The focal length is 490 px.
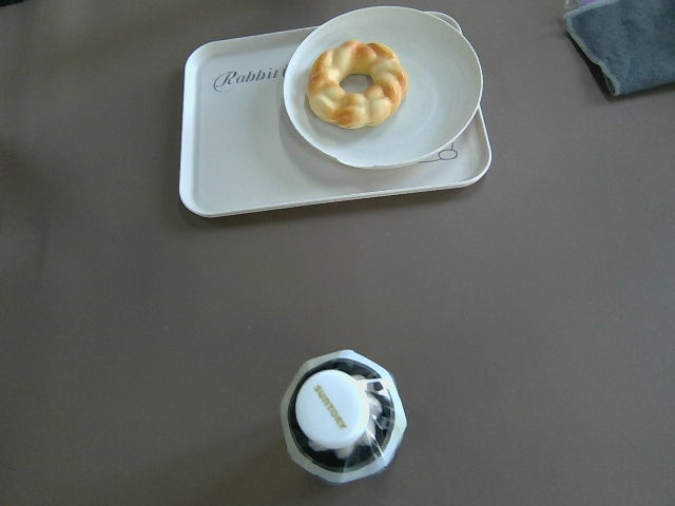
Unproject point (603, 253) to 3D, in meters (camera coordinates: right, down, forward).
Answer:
(0.235, 0.002, 0.433)

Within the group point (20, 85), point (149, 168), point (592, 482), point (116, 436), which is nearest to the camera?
point (592, 482)

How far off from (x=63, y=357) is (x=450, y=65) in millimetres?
474

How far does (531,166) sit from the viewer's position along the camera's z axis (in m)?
0.47

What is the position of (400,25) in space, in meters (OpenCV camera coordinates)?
(0.067, -0.246, 0.531)

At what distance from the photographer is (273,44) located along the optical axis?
1.835ft

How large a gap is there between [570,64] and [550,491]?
415mm

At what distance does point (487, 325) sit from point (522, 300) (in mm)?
38

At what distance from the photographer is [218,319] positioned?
44.3 centimetres

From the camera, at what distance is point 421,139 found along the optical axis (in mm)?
488

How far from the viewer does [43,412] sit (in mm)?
426

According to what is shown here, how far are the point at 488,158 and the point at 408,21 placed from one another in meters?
0.18

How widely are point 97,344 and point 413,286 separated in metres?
0.29

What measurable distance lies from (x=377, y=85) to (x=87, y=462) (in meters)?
0.43

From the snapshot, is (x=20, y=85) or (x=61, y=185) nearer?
(x=61, y=185)

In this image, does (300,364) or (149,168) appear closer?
(300,364)

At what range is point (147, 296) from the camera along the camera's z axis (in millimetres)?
459

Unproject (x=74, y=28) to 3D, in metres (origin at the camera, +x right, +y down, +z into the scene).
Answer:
(-0.330, -0.277, 0.605)

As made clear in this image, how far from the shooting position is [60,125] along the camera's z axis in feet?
1.80

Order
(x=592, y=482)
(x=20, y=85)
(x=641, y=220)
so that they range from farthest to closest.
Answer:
(x=20, y=85) → (x=641, y=220) → (x=592, y=482)

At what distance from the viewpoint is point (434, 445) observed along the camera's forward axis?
386 millimetres

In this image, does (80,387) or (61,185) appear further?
(61,185)

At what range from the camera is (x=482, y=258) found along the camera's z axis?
0.44m
